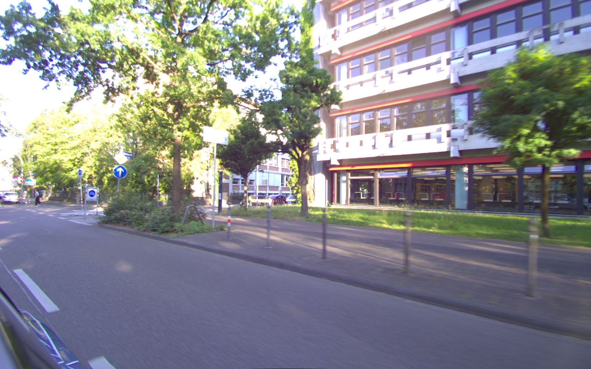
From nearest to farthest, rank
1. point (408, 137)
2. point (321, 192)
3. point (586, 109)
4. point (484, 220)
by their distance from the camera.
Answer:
point (586, 109) → point (484, 220) → point (408, 137) → point (321, 192)

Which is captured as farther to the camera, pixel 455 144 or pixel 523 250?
pixel 455 144

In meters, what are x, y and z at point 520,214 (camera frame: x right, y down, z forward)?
(12.28, 1.62, 16.39)

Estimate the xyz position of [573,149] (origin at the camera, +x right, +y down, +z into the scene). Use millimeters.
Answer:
(8022, -942, 8710)

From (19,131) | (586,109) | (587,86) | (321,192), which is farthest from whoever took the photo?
(19,131)

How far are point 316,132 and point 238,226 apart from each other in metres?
5.06

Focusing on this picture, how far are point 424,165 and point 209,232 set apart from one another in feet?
49.0

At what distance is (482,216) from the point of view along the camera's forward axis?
49.8ft

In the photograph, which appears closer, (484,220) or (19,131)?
(484,220)

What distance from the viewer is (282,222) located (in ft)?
45.3

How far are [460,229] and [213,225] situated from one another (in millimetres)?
9051

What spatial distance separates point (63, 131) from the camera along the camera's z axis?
36.8 metres

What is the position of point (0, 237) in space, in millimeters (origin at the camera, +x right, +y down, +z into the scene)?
(-9345, 1691, 9884)

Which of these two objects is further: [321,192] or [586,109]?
[321,192]

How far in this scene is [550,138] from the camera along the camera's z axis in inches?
347

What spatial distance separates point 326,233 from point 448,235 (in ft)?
12.7

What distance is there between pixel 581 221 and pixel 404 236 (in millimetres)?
9253

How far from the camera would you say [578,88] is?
845 centimetres

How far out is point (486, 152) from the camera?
684 inches

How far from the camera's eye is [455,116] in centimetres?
1905

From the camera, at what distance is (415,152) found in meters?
19.4

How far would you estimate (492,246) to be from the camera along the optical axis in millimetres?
7836

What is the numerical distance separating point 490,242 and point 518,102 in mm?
4324
